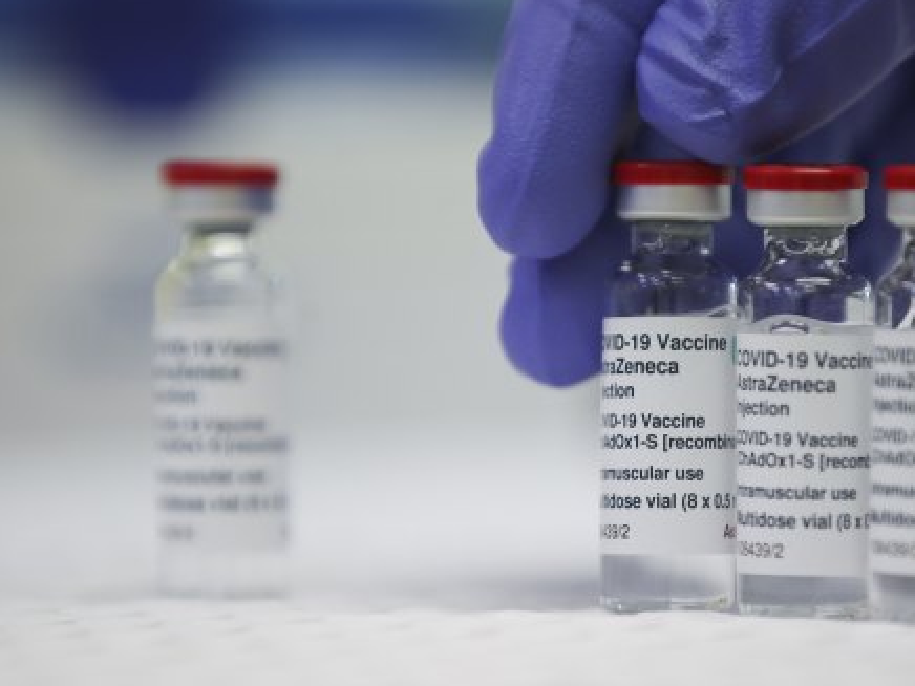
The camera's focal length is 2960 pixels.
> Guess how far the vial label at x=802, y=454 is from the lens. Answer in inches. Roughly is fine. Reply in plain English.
The range from the camera to the vial label at x=802, y=454 is 14 in.
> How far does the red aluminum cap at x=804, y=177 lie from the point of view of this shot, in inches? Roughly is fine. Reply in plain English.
The z-distance from the camera to the red aluminum cap at x=804, y=177 is 14 in.
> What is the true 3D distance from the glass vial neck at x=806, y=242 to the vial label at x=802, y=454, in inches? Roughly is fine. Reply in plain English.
A straight line from the glass vial neck at x=806, y=242 to the vial label at x=802, y=454 would be 1 in long.
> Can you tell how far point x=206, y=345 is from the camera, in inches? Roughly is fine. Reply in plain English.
From the lens, point x=206, y=345 is about 15 in away.
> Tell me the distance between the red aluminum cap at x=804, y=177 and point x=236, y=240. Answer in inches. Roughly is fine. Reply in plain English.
Measured point to point, the red aluminum cap at x=804, y=177 and point x=236, y=240 are 3 in apart.
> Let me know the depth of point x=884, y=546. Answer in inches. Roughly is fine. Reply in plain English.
Point x=884, y=546 has a depth from the camera of 13 in.
